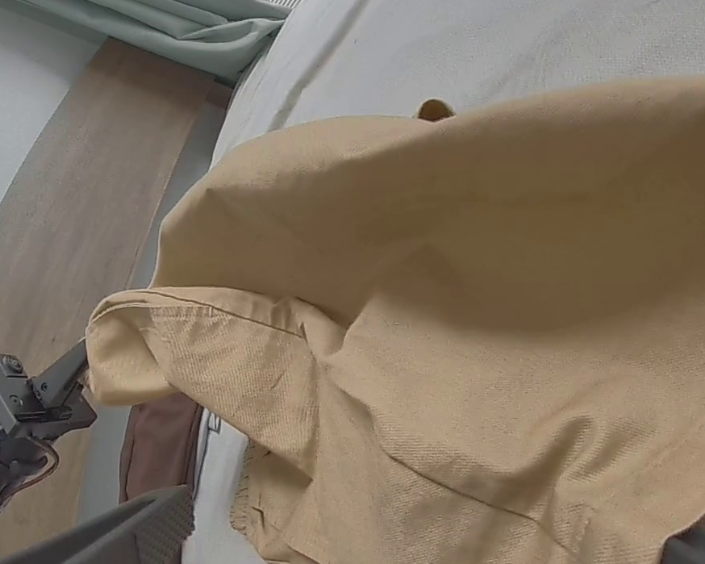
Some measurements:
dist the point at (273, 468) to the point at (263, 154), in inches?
Straight line: 8 in.
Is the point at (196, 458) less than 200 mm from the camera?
No.
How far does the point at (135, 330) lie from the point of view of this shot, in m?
The depth is 0.28 m.
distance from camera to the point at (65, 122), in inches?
Maybe 40 in.
